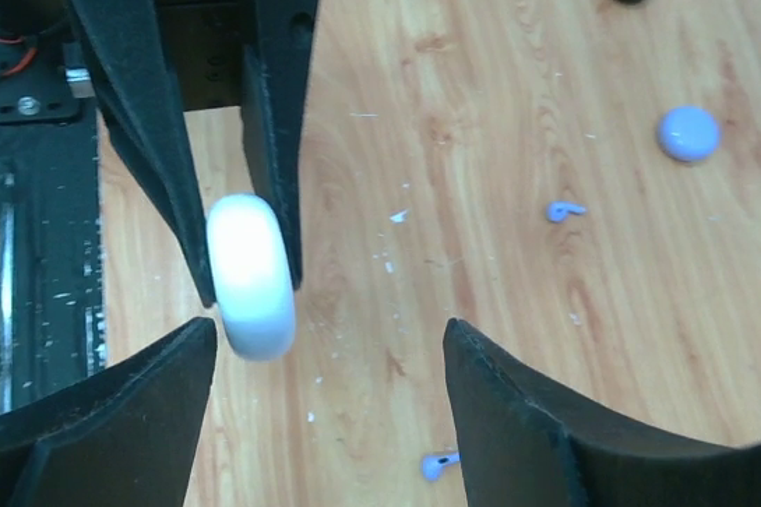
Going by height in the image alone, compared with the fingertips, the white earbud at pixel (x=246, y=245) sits higher.
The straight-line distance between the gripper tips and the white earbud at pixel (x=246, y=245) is 0.033 m.
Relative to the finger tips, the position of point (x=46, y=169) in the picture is higher.
